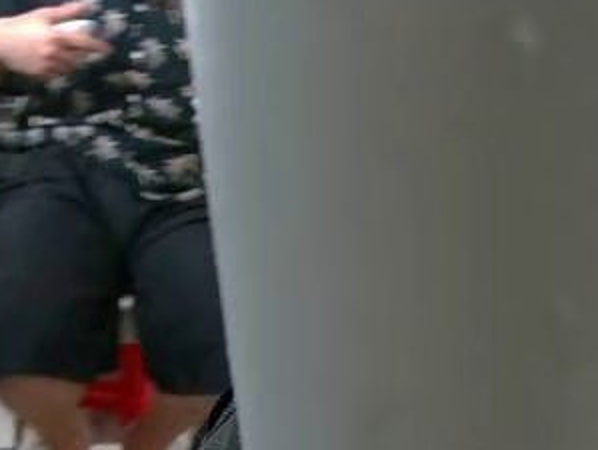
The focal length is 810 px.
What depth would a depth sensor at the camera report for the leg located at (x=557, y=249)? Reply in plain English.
About 2.0 in from the camera.

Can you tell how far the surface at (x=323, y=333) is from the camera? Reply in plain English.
Around 2.3 in.

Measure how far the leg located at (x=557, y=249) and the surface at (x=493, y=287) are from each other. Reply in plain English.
The distance is about 0.2 in.

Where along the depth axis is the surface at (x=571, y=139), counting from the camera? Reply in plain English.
The surface at (x=571, y=139) sits about 2.0 in away.

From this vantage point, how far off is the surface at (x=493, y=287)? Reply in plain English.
Maybe 2.1 in.

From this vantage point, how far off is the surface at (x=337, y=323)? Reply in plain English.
It's 2.2 in away.

